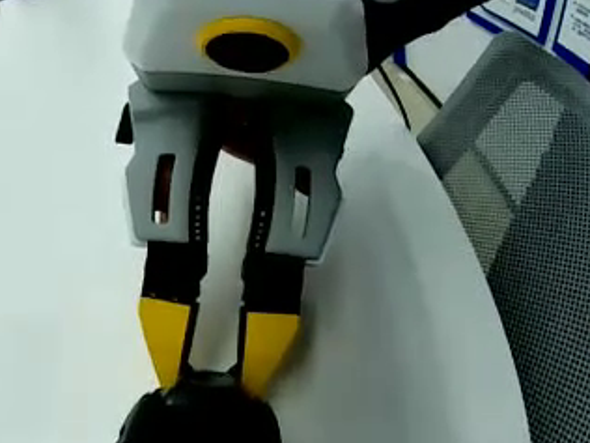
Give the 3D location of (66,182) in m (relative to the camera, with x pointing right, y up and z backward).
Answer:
(-0.167, 0.036, -0.260)

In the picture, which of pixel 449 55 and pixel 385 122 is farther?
pixel 449 55

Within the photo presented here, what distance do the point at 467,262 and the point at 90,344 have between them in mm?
250

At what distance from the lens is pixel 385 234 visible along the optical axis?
0.270 metres

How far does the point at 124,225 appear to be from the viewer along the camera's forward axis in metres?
0.234

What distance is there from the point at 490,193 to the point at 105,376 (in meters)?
0.323

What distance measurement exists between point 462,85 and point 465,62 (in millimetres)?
2247

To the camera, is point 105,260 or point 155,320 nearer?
point 155,320

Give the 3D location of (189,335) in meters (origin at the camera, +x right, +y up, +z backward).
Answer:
(-0.041, -0.045, -0.147)

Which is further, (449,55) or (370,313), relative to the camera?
(449,55)

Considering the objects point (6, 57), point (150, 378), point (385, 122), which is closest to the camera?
point (150, 378)

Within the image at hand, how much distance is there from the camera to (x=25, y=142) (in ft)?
0.981

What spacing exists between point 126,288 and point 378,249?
6.25 inches

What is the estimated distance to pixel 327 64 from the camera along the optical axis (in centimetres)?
11.4

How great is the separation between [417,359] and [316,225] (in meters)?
0.106

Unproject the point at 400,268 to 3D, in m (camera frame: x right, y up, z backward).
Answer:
(0.069, -0.027, -0.249)

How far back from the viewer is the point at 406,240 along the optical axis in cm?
27.0

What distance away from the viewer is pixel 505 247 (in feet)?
0.960

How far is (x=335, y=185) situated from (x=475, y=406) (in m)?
0.143

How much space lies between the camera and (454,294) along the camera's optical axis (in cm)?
24.3

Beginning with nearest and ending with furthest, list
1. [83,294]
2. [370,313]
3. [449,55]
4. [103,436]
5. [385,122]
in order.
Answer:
[103,436] < [83,294] < [370,313] < [385,122] < [449,55]

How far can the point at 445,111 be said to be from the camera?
0.352 m

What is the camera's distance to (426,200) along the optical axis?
1.017 ft
